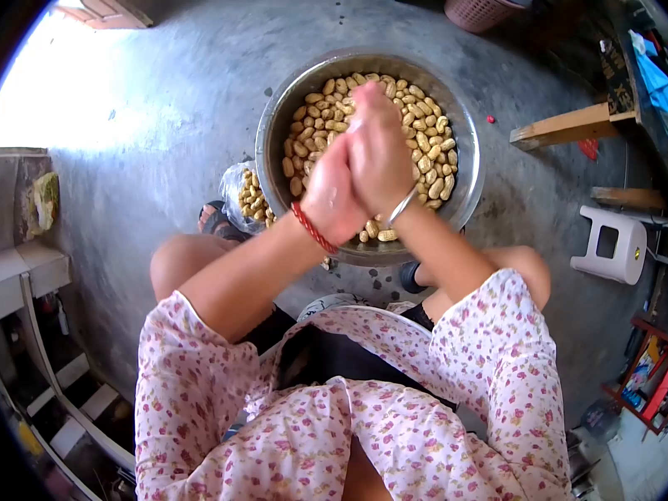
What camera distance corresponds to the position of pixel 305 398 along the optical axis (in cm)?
22.6

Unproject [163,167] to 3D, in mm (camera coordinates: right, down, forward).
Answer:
(-601, -283, 719)

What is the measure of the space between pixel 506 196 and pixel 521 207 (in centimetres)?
8.6

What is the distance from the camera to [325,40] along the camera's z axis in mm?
629

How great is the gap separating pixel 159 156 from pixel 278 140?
2.161ft

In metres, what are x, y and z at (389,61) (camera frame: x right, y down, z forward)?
(0.090, -0.342, 0.364)

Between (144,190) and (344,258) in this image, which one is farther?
(144,190)

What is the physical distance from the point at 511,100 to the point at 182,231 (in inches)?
48.70

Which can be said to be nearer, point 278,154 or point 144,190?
point 278,154

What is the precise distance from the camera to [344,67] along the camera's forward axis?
1.205 ft

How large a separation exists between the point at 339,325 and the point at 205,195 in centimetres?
62.6

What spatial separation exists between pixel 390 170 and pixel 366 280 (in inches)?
22.69

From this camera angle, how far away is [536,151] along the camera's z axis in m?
0.679

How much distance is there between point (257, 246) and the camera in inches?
9.29

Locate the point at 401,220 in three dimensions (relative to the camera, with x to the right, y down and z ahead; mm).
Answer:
(67, -30, 249)

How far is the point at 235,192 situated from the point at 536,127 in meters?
0.923

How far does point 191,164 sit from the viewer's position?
71.9cm

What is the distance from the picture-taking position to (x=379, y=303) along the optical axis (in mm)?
792

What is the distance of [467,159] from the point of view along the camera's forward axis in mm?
358

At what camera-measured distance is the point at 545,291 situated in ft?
0.841
